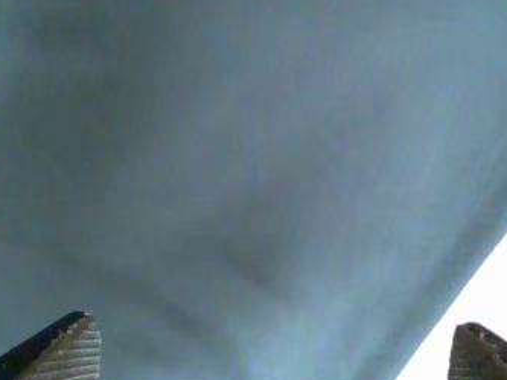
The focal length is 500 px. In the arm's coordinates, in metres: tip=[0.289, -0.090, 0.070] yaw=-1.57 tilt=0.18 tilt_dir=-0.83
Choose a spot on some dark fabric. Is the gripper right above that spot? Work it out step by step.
Dark fabric: pixel (195, 113)
Where the gripper would land: (244, 184)
Gap right in the image ≈ -0.015 m
Gap up in the image ≈ 0.026 m
Image right, in the arm's axes = (cos(yaw), sin(yaw)) = (cos(-1.57), sin(-1.57)) = (0.001, -1.000)
Image up, in the arm's axes = (-sin(yaw), cos(yaw)) = (1.000, 0.001)
Move = gap right · image right + gap up · image up = -0.015 · (0.001, -1.000) + 0.026 · (1.000, 0.001) = (0.026, 0.015) m
Target = tip + move = (0.289, -0.090) + (0.026, 0.015) = (0.315, -0.075) m
Length of the move = √(0.026² + 0.015²) = 0.030 m
Lined up (within 0.02 m)? 0.030 ≥ 0.02, so no
